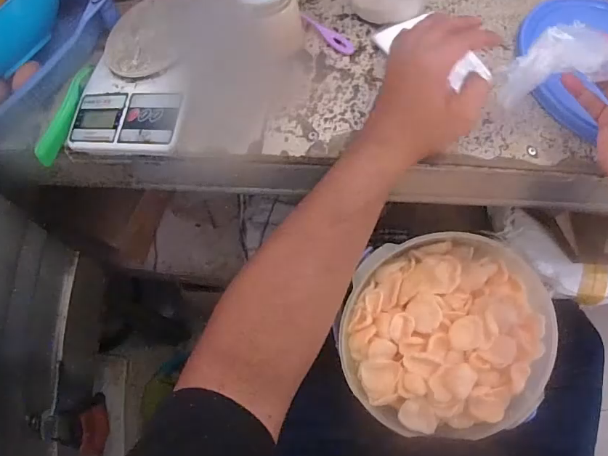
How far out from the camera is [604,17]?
0.408m

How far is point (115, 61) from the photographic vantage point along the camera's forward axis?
460 mm

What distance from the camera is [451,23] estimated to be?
1.136 ft

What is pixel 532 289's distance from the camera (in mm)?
471

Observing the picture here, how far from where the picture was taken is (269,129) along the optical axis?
0.425 metres

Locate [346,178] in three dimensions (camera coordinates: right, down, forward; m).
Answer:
(0.033, -0.038, 0.348)

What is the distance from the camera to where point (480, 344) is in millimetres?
462

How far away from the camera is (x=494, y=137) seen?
1.270 ft

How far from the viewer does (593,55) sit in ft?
0.944

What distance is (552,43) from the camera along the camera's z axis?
0.296 m
